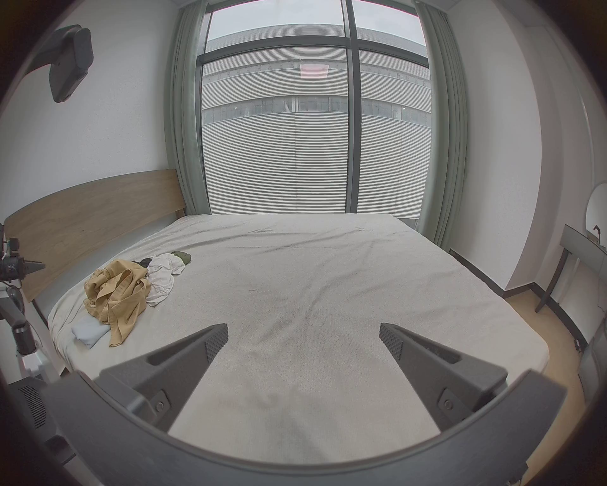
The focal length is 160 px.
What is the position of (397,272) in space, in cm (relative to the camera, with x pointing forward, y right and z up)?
(57.1, 36.5, -10.9)

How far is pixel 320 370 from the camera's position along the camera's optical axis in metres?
0.27

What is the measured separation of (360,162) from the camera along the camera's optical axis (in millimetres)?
1253

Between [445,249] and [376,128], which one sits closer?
[376,128]

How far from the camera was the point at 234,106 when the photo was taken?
1.15 m

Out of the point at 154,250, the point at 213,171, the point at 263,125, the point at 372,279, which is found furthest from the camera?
the point at 213,171

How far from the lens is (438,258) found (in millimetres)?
658

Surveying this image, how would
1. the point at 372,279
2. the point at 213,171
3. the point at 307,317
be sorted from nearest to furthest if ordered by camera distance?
the point at 307,317 < the point at 372,279 < the point at 213,171

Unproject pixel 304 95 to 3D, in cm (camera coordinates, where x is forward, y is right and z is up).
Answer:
(112.2, 1.7, 129.5)

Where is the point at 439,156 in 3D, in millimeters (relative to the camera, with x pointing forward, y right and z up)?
(1062, 1198, 767)

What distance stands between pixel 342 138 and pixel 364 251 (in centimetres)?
111.2

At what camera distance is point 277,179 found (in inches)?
55.88

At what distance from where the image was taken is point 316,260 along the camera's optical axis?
0.66 meters

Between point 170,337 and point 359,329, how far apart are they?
19.07 inches

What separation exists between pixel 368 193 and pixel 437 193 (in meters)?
0.67

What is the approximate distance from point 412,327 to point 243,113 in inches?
71.39

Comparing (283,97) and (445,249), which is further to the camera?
(445,249)

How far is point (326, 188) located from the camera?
145.4cm

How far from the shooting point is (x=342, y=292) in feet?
1.59

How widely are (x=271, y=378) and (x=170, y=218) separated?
1644 mm

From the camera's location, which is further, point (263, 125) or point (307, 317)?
point (263, 125)

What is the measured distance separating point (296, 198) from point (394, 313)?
1.29 metres

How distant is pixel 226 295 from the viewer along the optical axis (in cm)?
48.1
